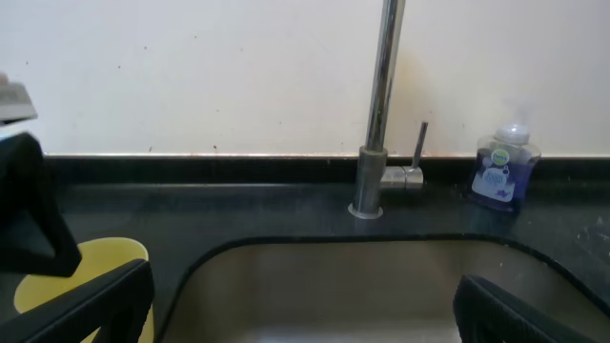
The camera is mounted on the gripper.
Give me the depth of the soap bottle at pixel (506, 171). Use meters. 0.386 m
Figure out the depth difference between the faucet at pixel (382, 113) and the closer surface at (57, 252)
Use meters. 0.169 m
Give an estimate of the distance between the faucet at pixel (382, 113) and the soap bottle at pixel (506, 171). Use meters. 0.185 m
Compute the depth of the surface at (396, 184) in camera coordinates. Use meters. 0.367 m
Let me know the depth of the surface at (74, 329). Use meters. 0.065 m
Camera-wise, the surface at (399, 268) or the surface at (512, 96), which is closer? the surface at (399, 268)
